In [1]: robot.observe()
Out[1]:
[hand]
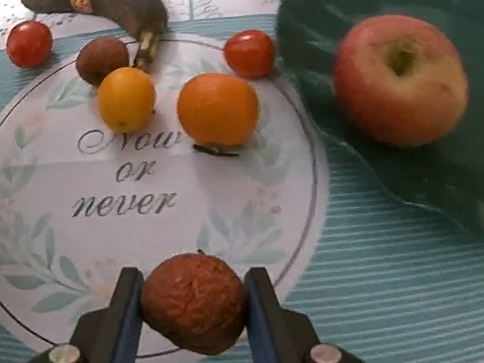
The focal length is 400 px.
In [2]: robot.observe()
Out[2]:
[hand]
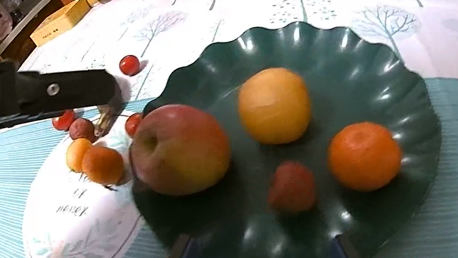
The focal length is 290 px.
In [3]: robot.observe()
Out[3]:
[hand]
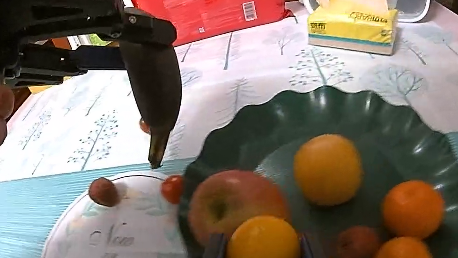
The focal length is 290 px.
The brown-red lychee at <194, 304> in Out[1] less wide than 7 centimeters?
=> yes
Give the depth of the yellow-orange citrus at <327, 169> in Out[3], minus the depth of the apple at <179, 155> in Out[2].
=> 2.9 centimeters
